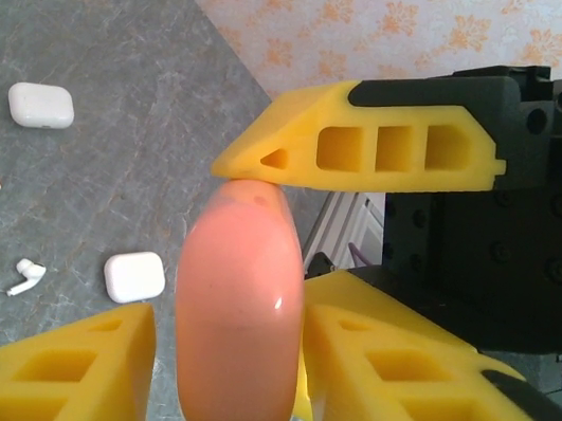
the white case @ (39, 106) measured width: 2.2 inches.
viewer distance to the white case @ (39, 106): 15.4 inches.
